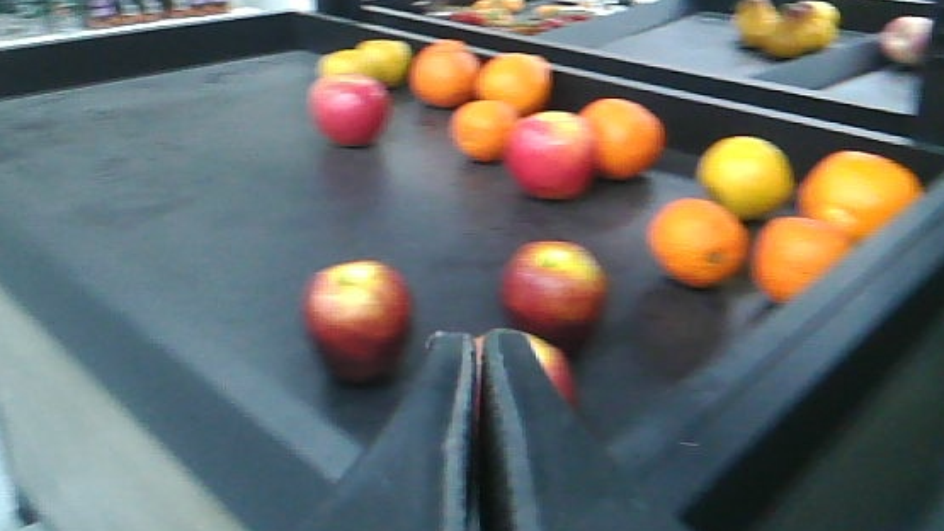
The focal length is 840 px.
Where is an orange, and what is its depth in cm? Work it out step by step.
Pixel: (698, 239)
Edge pixels: (663, 207), (731, 274)
Apparent size = √((731 − 663)² + (274 − 207)²) = 95 px
Physical size ≈ 7.8 cm
Depth = focal length × physical size ÷ apparent size = 840 × 7.8 ÷ 95 = 69.0 cm
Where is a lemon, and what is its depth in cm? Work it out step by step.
Pixel: (745, 174)
Edge pixels: (716, 143), (780, 207)
Apparent size = √((780 − 716)² + (207 − 143)²) = 91 px
Physical size ≈ 8.7 cm
Depth = focal length × physical size ÷ apparent size = 840 × 8.7 ÷ 91 = 80.3 cm
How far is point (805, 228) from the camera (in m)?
0.67
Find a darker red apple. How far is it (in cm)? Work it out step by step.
Pixel: (349, 102)
Edge pixels: (310, 110), (390, 110)
Apparent size = 390 − 310 = 80 px
Physical size ≈ 9.7 cm
Depth = focal length × physical size ÷ apparent size = 840 × 9.7 ÷ 80 = 101.8 cm
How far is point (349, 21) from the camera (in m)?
1.46
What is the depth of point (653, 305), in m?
0.69
